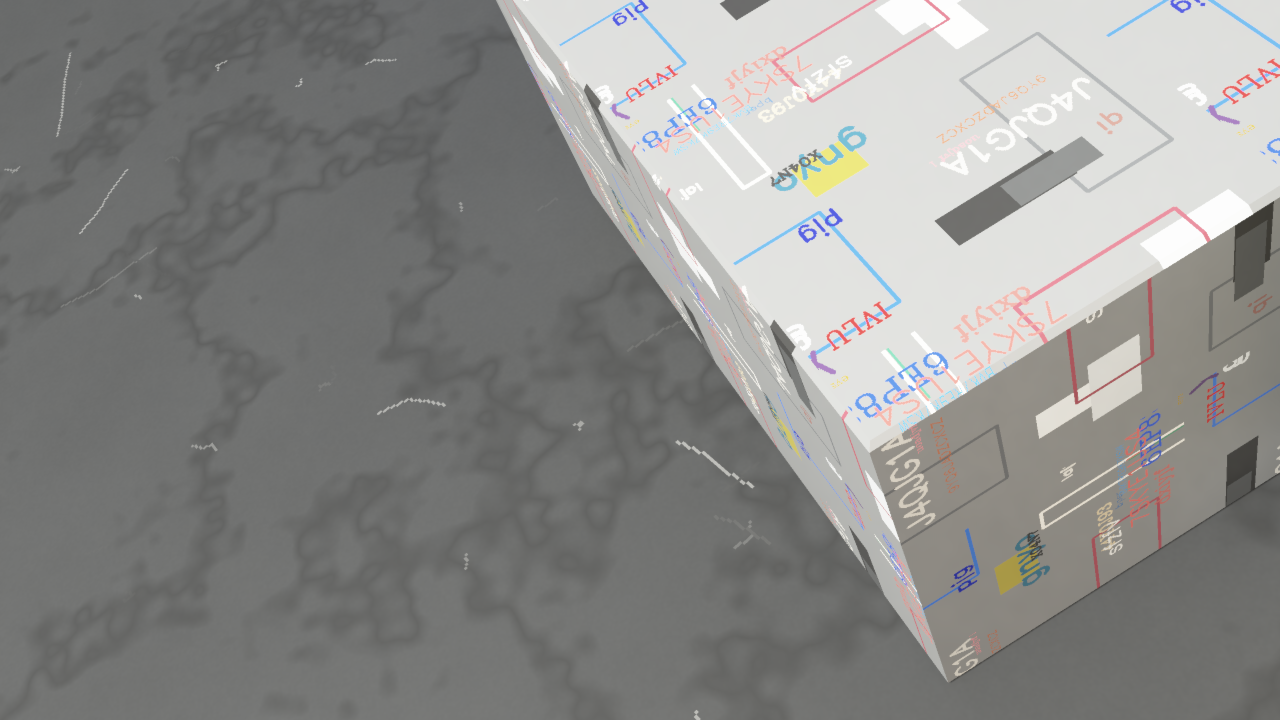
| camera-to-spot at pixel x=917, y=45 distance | 18.8 cm |
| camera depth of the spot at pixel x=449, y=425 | 26.3 cm |
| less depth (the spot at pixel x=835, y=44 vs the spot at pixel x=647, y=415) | the spot at pixel x=835, y=44 |
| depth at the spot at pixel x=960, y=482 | 16.7 cm |
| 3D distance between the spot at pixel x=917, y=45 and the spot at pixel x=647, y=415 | 8.9 cm |
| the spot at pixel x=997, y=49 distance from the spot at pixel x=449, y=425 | 12.7 cm |
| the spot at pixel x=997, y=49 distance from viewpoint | 18.3 cm |
